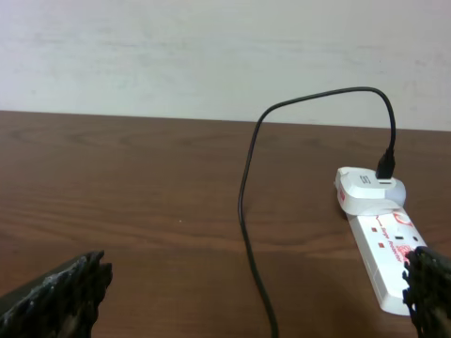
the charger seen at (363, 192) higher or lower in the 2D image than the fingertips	Higher
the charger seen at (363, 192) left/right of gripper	Right
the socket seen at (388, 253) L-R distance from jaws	13.2 centimetres right
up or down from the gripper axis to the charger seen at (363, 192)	Down
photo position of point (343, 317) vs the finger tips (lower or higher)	Lower
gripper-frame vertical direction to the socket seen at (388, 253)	Down
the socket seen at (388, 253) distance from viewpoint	28.8 centimetres
